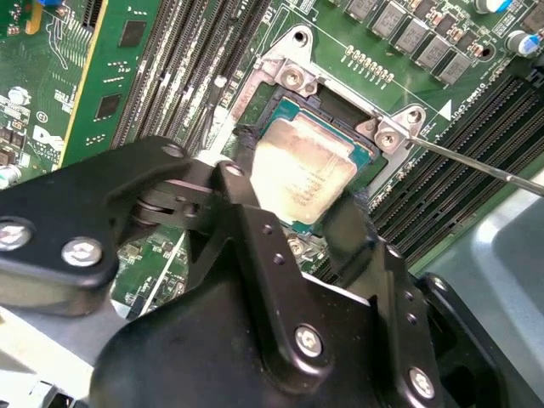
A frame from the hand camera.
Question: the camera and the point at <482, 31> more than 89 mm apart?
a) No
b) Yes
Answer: b

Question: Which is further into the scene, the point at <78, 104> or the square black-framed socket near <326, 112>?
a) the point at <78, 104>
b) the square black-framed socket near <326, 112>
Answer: b

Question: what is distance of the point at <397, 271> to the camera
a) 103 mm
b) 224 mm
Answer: a

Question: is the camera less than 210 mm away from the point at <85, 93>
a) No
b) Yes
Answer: b

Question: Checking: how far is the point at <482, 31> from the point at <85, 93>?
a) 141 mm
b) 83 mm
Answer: a

